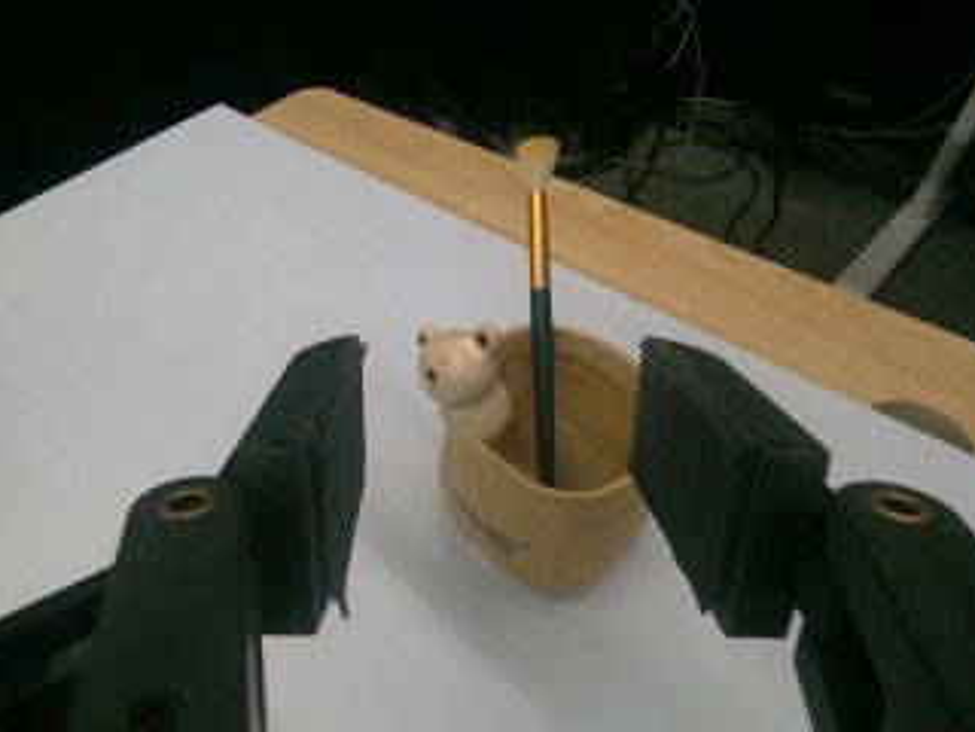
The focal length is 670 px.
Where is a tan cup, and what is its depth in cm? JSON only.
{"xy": [556, 532], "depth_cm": 21.6}
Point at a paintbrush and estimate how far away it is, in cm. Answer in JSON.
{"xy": [537, 150], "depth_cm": 23.5}
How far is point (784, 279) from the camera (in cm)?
40.1
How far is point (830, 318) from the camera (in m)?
0.376
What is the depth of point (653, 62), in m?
1.744
